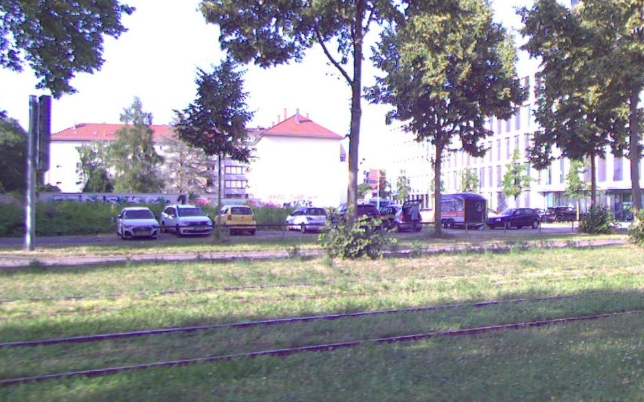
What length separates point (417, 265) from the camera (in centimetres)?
1332

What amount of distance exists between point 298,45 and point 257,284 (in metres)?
6.16

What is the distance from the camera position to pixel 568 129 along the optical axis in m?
34.7

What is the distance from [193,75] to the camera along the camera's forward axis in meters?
24.4

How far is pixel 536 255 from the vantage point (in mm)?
15396

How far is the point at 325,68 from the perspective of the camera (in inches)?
595

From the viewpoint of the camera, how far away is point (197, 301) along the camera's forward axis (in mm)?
8580

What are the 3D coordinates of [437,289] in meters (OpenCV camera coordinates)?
(1.76, 1.29, 9.87)

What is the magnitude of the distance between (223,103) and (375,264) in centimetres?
1280

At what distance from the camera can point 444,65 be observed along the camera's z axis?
29.0 meters

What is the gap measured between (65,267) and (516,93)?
2206 centimetres

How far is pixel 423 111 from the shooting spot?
28.6 m

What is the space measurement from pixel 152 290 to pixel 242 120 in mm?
15793

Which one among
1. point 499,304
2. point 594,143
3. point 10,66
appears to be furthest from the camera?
point 594,143

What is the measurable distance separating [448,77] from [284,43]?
1432 centimetres

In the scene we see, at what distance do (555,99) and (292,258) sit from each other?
26476 millimetres

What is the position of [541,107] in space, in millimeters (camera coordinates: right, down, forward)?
(11000, -4503, 32051)

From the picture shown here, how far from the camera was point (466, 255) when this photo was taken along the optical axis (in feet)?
49.4

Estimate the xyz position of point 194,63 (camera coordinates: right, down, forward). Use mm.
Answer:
(-4647, -4916, 24776)

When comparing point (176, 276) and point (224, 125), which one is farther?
point (224, 125)

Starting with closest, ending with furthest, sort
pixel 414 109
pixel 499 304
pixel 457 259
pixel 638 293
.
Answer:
pixel 499 304
pixel 638 293
pixel 457 259
pixel 414 109

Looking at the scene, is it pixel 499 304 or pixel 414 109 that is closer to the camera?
pixel 499 304

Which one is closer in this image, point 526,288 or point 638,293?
point 638,293
